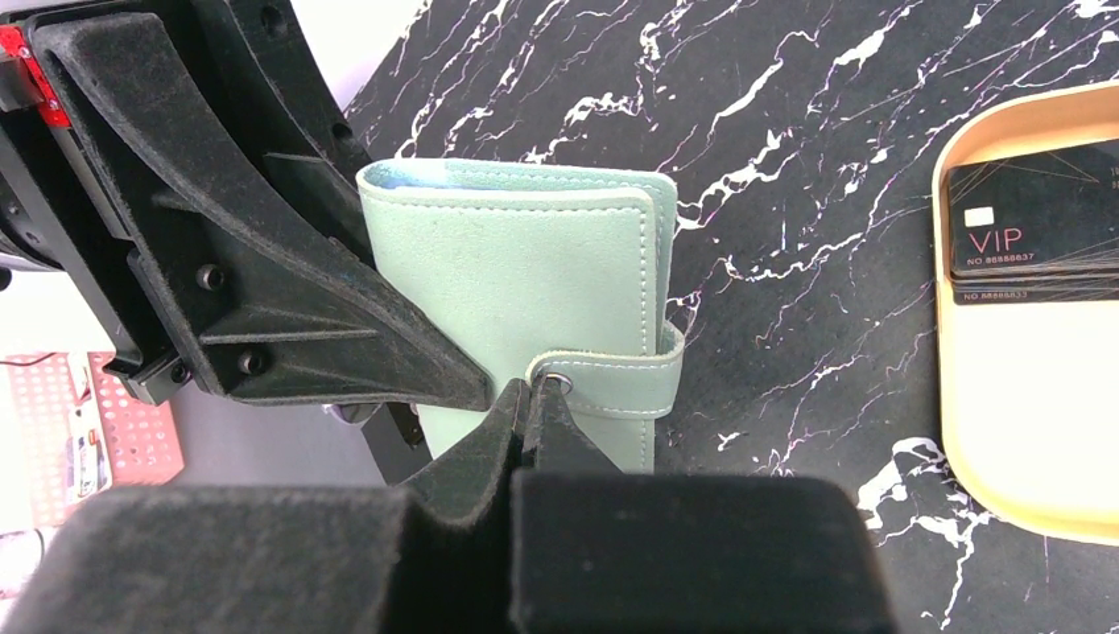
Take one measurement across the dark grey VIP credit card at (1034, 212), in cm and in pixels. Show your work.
Physical span ≈ 5.7 cm
Opposite edges: (1033, 154), (1036, 274)
Span in the image = √((1036 - 1033)² + (274 - 154)²) = 120 px
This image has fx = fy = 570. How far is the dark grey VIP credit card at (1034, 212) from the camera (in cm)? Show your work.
Distance from the camera = focal length · physical span / span in the image = 570 · 5.7 / 120 = 27.1 cm
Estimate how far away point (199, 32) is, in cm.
14.0
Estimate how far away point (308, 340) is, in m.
0.164
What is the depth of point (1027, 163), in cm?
26.5
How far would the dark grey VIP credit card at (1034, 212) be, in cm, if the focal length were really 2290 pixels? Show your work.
Distance from the camera = focal length · physical span / span in the image = 2290 · 5.7 / 120 = 108.8 cm
